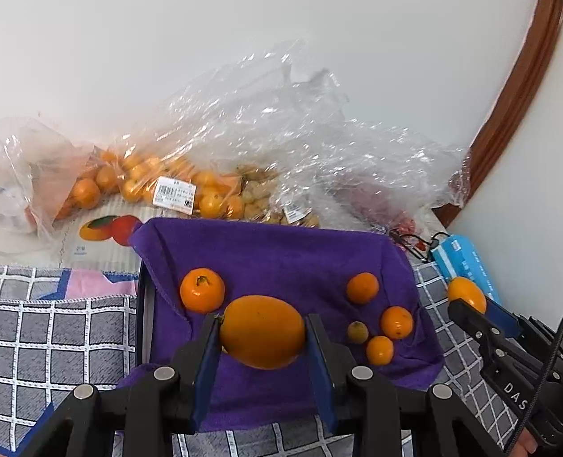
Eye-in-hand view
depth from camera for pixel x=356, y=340 0.274 m.
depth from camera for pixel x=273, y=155 0.356 m.
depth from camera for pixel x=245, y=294 0.280 m.
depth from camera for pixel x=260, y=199 0.357 m.
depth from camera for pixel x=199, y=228 0.291 m.
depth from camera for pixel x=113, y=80 0.277 m.
